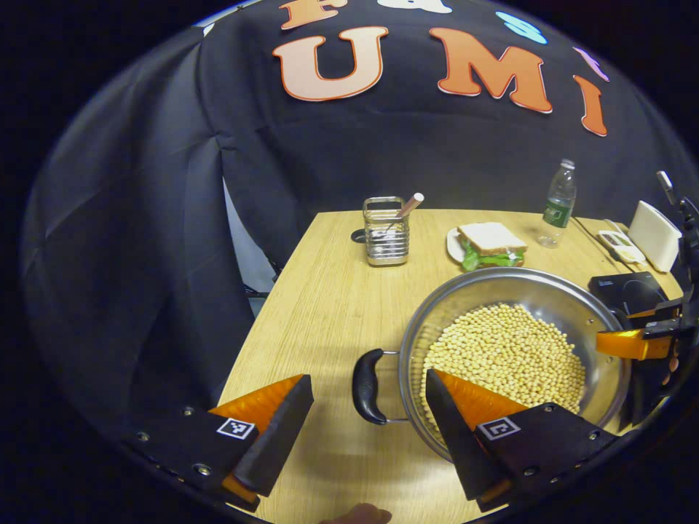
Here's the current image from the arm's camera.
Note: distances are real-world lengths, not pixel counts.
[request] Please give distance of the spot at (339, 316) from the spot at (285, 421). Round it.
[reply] 23 centimeters.
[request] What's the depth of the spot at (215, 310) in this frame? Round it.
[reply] 57 centimeters.
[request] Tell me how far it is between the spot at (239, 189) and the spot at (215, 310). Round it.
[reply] 41 centimeters.
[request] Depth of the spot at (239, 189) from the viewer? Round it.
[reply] 61 centimeters.
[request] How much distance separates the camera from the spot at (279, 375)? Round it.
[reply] 24 centimeters.
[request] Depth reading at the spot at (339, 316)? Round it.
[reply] 32 centimeters.
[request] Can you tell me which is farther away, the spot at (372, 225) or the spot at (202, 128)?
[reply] The spot at (202, 128).
